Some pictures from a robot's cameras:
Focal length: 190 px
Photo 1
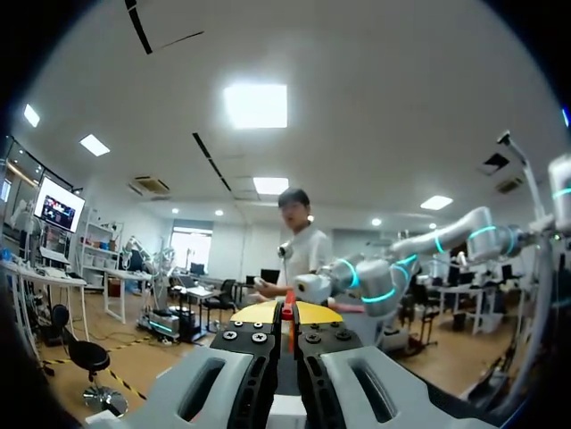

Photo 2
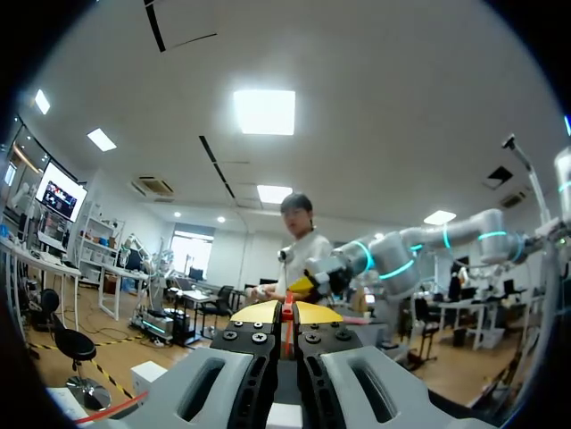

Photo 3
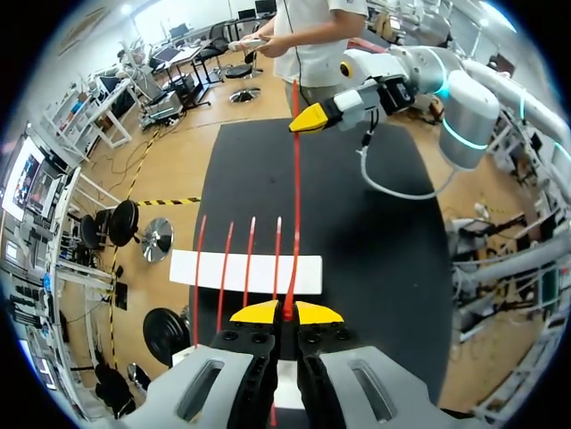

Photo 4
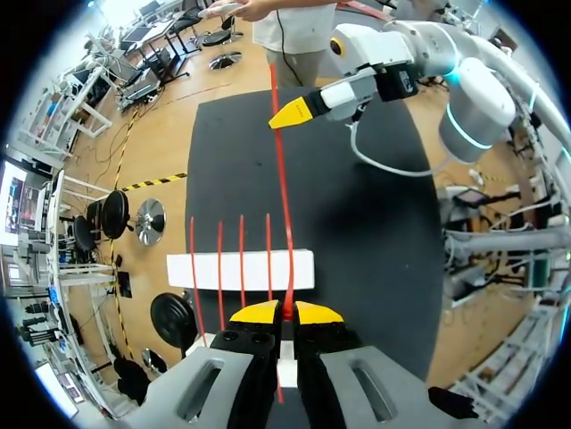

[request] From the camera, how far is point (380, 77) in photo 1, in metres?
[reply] 1.15m from the camera.
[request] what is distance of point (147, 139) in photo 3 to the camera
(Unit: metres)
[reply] About 1.75m.
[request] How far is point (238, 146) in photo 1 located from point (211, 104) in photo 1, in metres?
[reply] Estimated: 0.79m.
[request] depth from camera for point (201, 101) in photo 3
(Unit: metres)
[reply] Point (201, 101) in photo 3 sits about 1.91m away.
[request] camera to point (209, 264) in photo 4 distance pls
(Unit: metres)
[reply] 0.31m from the camera.
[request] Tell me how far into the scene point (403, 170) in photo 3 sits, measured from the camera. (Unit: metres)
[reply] It's roughly 0.48m from the lens.
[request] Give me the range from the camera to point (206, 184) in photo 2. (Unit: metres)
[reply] Looks like 3.16m.
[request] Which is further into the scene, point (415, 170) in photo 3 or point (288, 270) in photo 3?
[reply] point (415, 170) in photo 3
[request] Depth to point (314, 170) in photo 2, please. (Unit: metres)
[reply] Approximately 2.60m.
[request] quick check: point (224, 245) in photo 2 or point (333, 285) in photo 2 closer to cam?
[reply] I'd say point (333, 285) in photo 2.
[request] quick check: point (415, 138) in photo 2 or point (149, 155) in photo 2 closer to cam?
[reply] Point (415, 138) in photo 2, by the look of it.
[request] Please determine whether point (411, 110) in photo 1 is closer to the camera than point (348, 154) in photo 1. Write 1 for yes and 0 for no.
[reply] 1
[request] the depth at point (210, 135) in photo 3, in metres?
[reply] 1.63m.
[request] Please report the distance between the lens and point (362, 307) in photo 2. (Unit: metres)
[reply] Point (362, 307) in photo 2 sits about 3.49m away.
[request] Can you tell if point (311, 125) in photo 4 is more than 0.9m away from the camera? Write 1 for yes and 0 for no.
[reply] 0
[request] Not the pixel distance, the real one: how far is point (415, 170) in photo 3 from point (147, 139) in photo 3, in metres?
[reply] 2.70m
